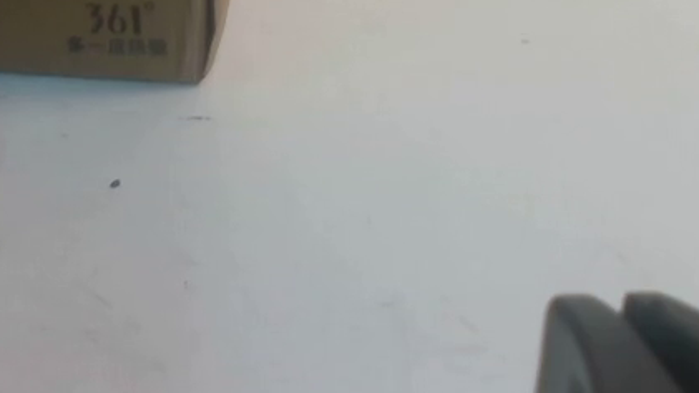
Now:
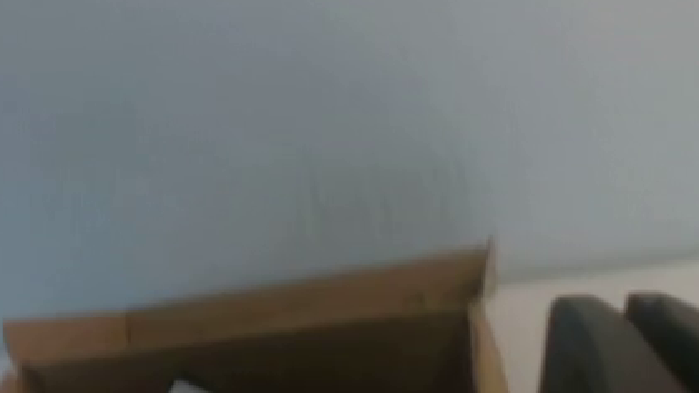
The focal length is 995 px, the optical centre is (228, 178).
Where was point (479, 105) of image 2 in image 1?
out of view
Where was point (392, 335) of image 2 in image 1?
out of view
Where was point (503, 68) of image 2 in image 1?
out of view
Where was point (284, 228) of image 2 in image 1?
out of view
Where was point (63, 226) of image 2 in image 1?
out of view
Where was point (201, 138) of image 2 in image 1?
out of view
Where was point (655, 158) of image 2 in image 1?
out of view
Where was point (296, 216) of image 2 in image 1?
out of view
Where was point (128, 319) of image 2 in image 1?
out of view
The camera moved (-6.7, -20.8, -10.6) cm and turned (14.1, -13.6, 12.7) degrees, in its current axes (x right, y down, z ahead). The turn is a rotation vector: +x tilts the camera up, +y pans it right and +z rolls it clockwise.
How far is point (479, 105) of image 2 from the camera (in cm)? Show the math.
Same point in image 1: out of view, so can't triangulate
Depth by eye ≈ 68.2 cm
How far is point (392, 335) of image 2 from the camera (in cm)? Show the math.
Same point in image 1: out of view, so can't triangulate
Depth by eye ≈ 56.6 cm
